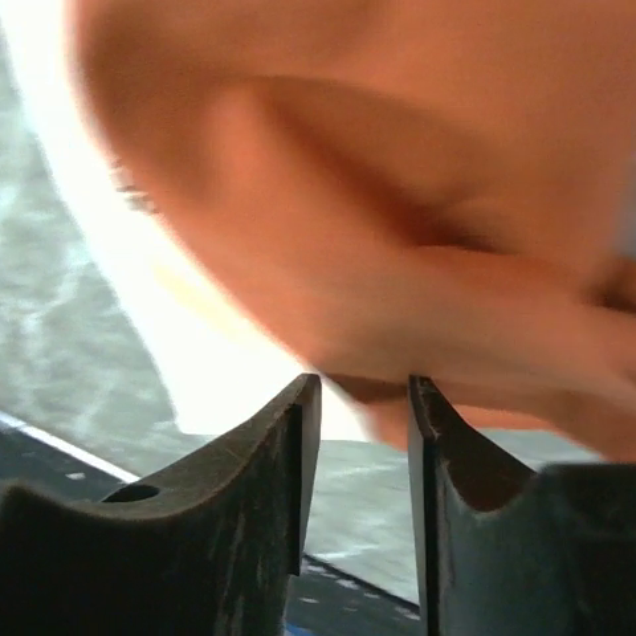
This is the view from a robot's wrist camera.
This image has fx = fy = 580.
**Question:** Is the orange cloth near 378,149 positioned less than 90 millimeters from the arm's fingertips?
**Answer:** Yes

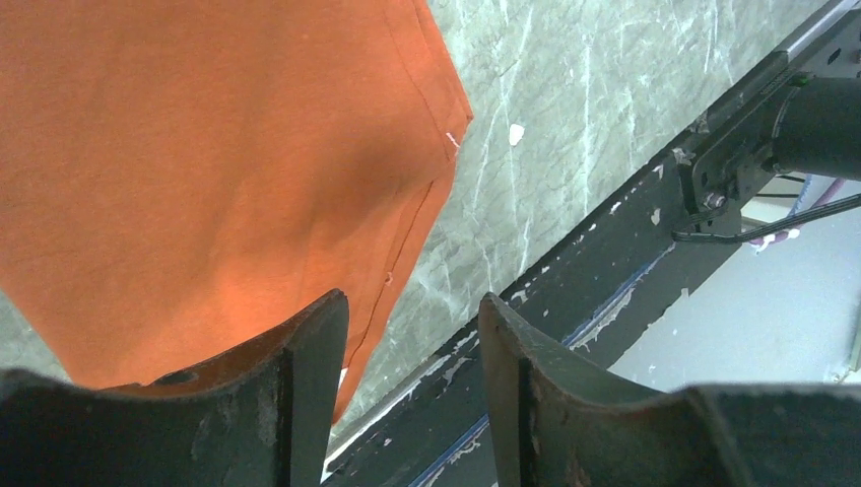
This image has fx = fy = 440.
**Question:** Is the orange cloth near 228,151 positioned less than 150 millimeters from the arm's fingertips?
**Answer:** Yes

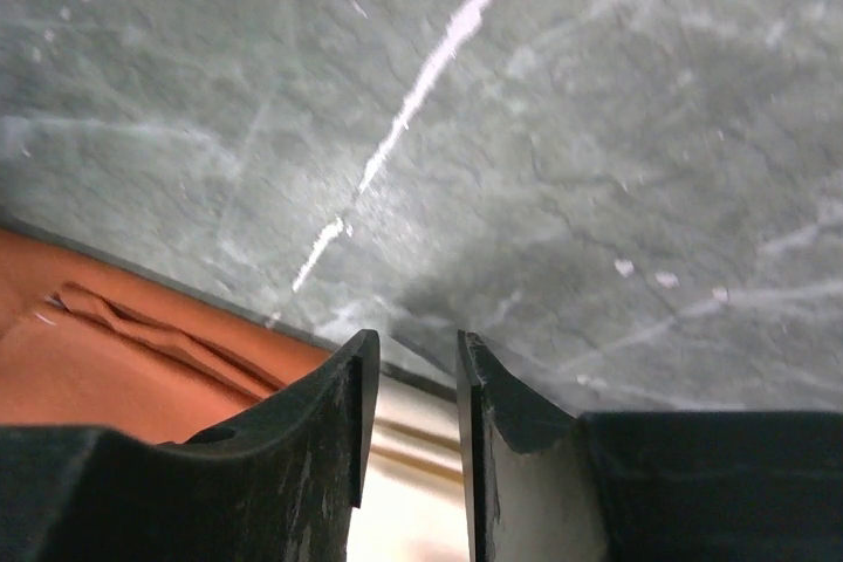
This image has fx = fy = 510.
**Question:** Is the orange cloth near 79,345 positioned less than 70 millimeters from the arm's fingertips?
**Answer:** No

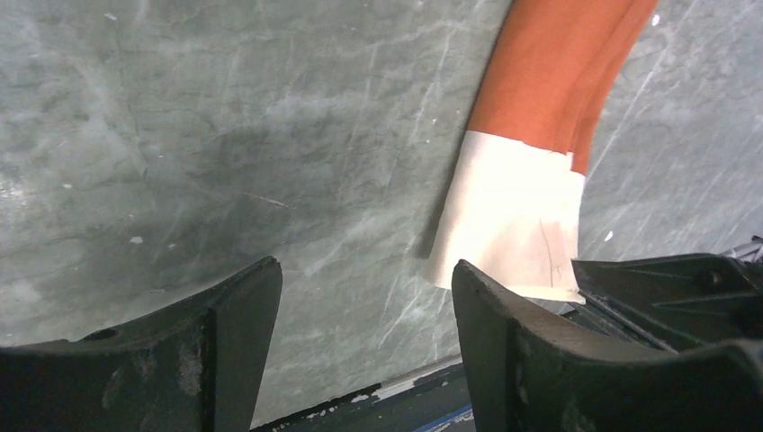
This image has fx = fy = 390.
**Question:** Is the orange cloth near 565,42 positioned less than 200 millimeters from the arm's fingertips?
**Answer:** Yes

